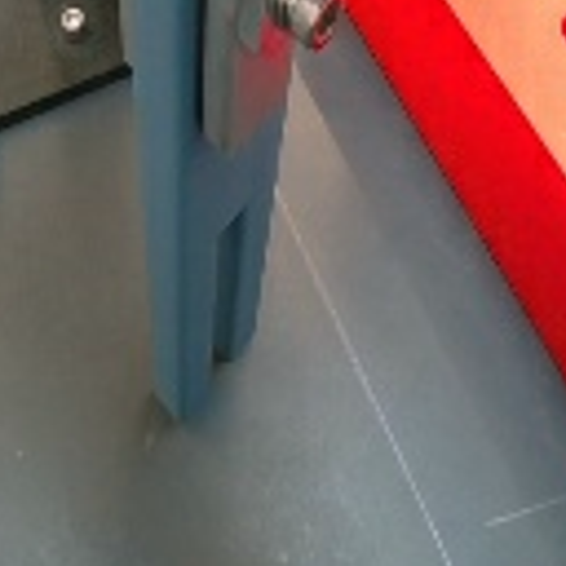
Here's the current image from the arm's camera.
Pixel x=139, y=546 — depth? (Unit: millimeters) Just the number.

222

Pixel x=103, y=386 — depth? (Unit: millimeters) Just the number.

239

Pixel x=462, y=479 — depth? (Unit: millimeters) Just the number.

247

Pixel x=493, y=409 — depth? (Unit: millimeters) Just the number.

258

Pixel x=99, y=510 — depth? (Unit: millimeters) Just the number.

224

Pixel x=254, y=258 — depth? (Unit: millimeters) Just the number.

231

